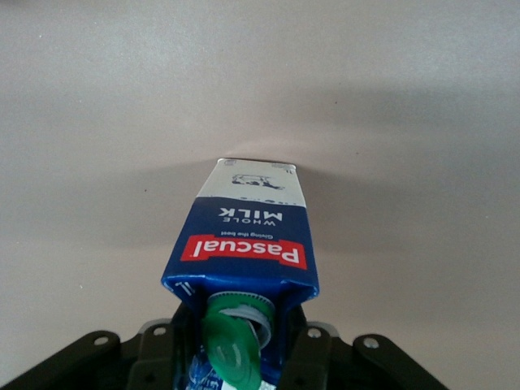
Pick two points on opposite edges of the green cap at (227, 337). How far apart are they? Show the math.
Actual size ≈ 2.7 cm
Edges: (201, 331), (265, 346)
Size in the image = sqrt((265 - 201)^2 + (346 - 331)^2) = 66 px
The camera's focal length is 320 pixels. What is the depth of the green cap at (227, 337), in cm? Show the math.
Distance from the camera = focal length * actual size / size in the image = 320 * 2.7 / 66 = 13.1 cm
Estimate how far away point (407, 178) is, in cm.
31.3
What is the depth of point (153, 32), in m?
0.27
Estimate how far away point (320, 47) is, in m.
0.27
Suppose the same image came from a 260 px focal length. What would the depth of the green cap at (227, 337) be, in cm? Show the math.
Distance from the camera = focal length * actual size / size in the image = 260 * 2.7 / 66 = 10.6 cm
